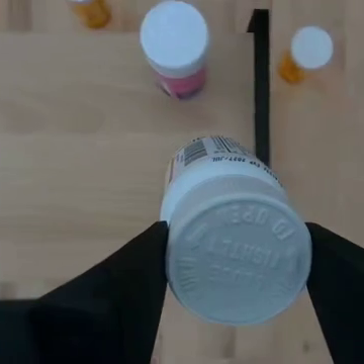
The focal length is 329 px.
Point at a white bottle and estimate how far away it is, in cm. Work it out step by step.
Pixel: (232, 243)
Edges: (168, 237), (303, 222)
Size in the image = √((303 - 168)² + (237 - 222)²) = 136 px
Real size ≈ 3.8 cm
Distance = focal length × real size / size in the image = 329 × 3.8 / 136 = 9.2 cm
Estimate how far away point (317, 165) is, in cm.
41.6
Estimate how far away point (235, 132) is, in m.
0.26
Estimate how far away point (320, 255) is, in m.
0.09
